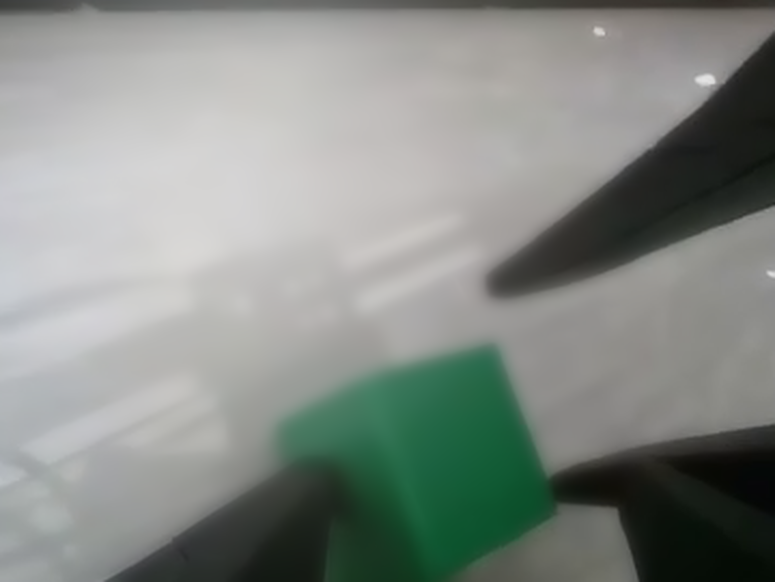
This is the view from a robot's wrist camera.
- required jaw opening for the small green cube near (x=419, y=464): 3.1 centimeters
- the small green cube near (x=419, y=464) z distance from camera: 9.6 centimeters
